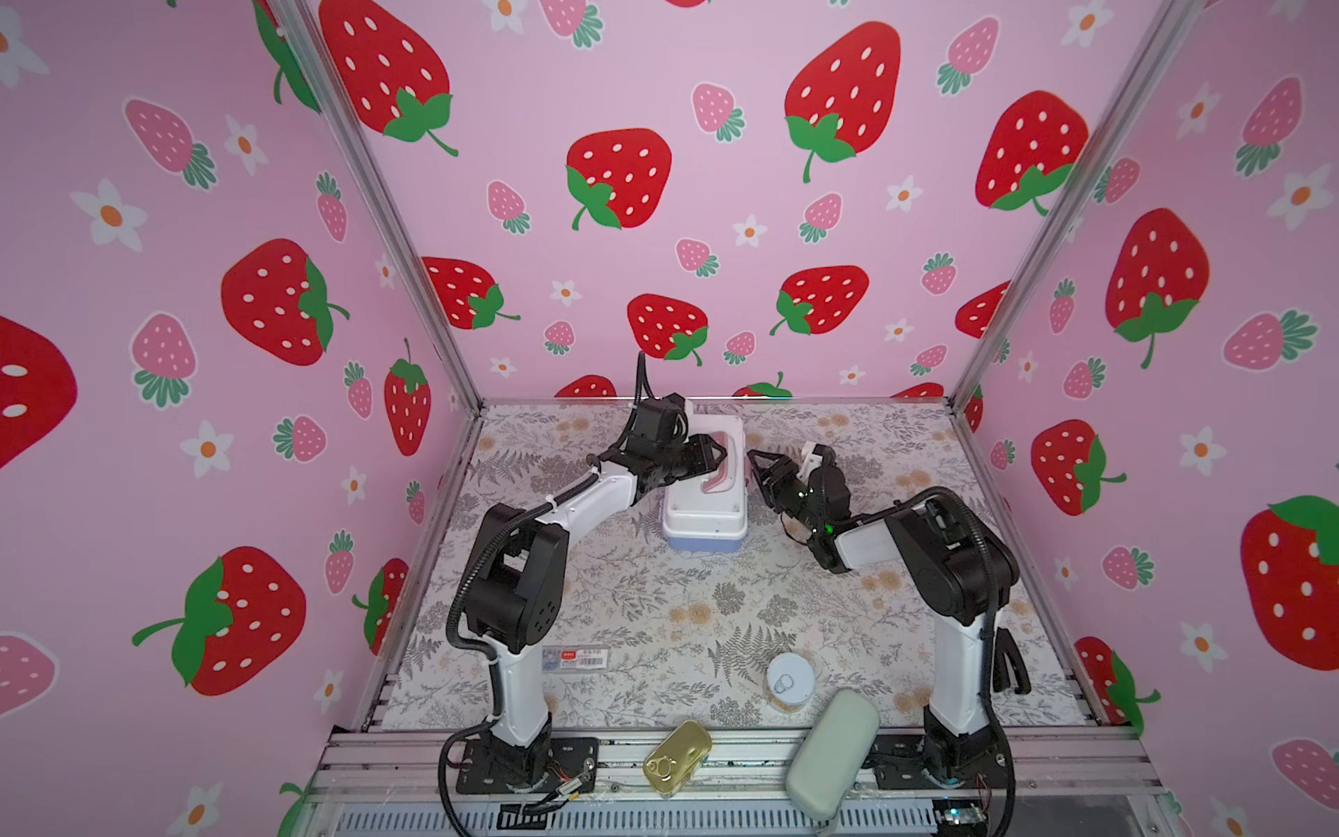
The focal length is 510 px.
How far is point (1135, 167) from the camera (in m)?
0.784
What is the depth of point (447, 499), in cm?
111.4
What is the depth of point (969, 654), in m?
0.589
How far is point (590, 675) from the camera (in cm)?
84.0
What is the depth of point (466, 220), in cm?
94.0
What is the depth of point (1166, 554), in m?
0.753
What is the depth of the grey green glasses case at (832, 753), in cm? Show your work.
True size ≈ 18.7 cm
Edges: (802, 813), (862, 693)
Size in pixels = √((862 - 802)² + (813 - 693)²) = 134 px
Depth = focal length · true size / size in pixels = 510 · 18.7 / 134 = 71.2 cm
